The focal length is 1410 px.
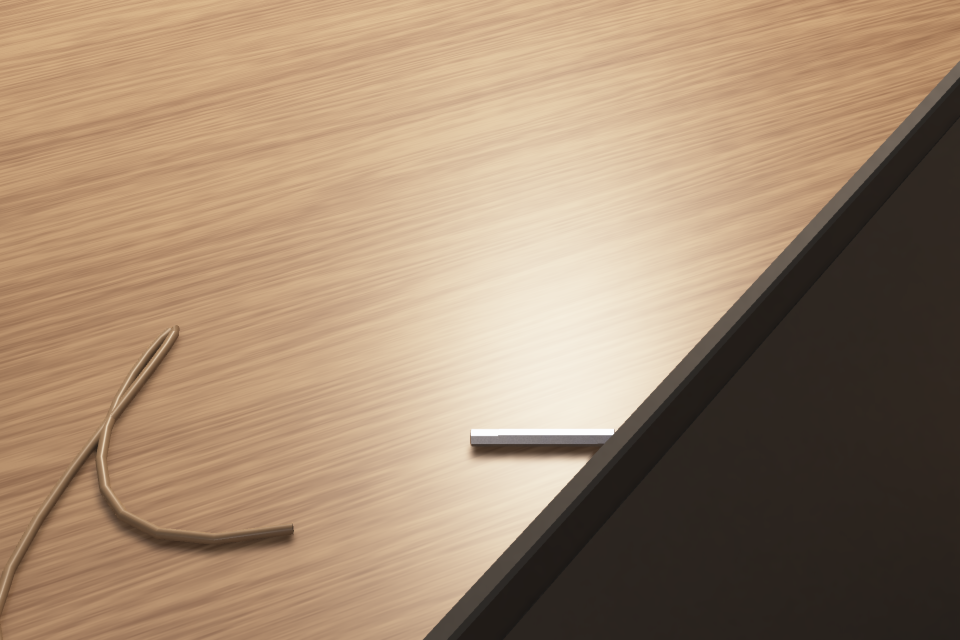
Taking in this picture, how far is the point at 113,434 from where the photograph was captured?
615 millimetres

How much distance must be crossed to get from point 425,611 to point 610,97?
0.40 m

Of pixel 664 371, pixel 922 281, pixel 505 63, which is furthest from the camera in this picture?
pixel 505 63

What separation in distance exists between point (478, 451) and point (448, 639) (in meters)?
0.32

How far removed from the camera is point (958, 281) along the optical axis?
425mm

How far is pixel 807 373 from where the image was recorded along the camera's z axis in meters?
0.36

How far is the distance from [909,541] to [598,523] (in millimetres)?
134

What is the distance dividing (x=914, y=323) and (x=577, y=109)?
0.43 metres

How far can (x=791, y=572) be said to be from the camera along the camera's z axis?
13.97 inches

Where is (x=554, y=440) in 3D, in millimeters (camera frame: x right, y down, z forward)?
(31, 50, 588)

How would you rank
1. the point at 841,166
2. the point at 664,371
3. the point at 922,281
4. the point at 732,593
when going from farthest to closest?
the point at 841,166, the point at 664,371, the point at 922,281, the point at 732,593

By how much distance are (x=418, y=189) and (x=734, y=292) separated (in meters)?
0.19

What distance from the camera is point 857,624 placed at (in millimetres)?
376

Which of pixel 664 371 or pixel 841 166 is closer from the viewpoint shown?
pixel 664 371

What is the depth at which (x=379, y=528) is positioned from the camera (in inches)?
22.05

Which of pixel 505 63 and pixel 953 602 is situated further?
pixel 505 63

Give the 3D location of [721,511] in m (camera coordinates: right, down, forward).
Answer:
(0.057, 0.045, 0.335)

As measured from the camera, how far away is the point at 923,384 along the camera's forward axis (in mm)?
407

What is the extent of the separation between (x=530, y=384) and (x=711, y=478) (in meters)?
0.29

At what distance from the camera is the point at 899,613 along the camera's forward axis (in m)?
0.39

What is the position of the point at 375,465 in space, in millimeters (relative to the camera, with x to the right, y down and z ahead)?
(-43, 61, 589)

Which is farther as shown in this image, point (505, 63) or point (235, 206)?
point (505, 63)

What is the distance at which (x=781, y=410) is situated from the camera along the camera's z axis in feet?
1.17
